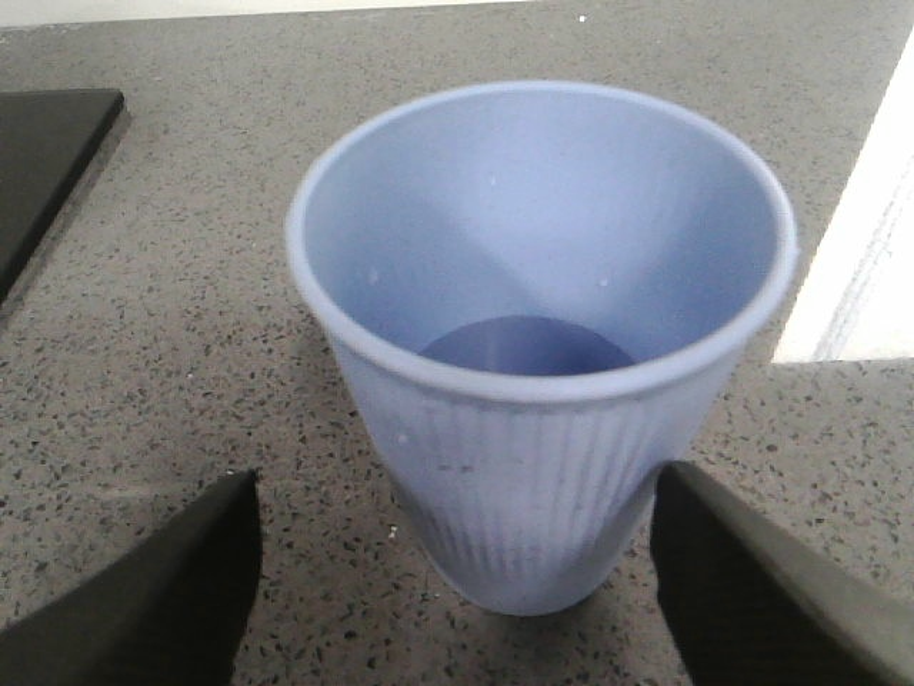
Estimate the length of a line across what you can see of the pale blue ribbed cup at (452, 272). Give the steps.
Actual size ≈ 8.0 cm
Opposite edges: (304, 177), (697, 429)
Size in the image = √((697 − 304)² + (429 − 177)²) = 467 px
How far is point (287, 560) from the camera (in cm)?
18.5
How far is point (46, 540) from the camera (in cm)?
19.2
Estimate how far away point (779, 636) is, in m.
0.076
